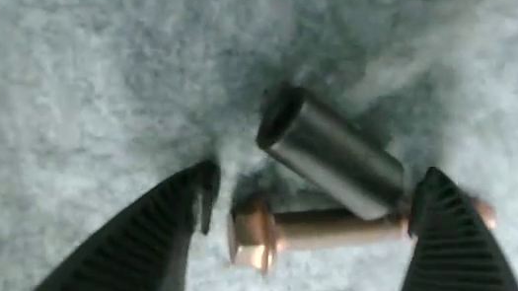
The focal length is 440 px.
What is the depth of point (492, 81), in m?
0.105
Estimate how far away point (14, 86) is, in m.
0.093
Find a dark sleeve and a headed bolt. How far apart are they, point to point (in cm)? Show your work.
Dark sleeve: at (331, 147), depth ~ 9.7 cm
Headed bolt: at (301, 228), depth ~ 10.9 cm
Gap in the image plane ~ 2.2 cm
Depth gap = 10.9 - 9.7 = 1.2 cm
Distance = sqrt(gap in the image plane**2 + depth gap**2) = sqrt(2.2**2 + 1.2**2) = 2.5 cm
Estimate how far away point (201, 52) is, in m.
0.094
